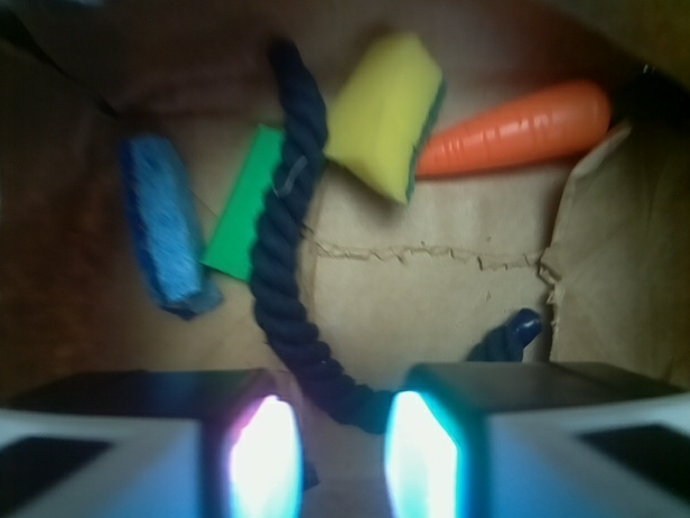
Given 8 cm, is the yellow sponge at (383, 116) nearer the camera than that?
Answer:
No.
What's the range from the camera to point (322, 249)?
Answer:
Roughly 16.3 cm.
Which is closest to the camera between point (529, 16) and point (504, 268)?
Answer:
Point (529, 16).
From the camera, how far is point (136, 100)?
Answer:
Roughly 14.9 cm.
What is the depth value of point (39, 373)?
Answer:
Roughly 12.6 cm.
the depth at point (114, 292)?
Answer:
Roughly 15.8 cm.
